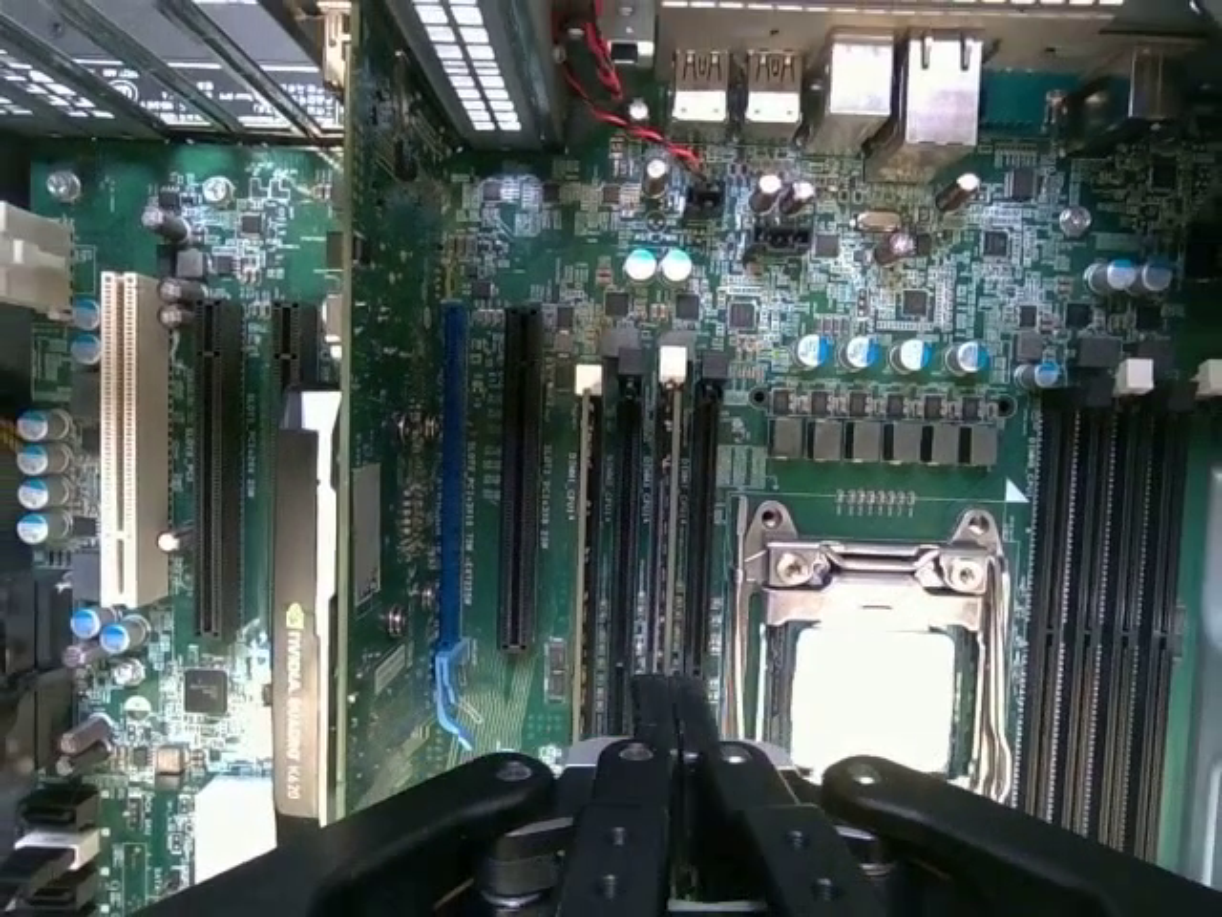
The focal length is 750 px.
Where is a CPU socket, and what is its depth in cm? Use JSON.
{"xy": [871, 669], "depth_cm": 19.9}
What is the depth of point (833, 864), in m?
0.08
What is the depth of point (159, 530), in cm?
19.8
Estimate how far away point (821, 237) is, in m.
0.20
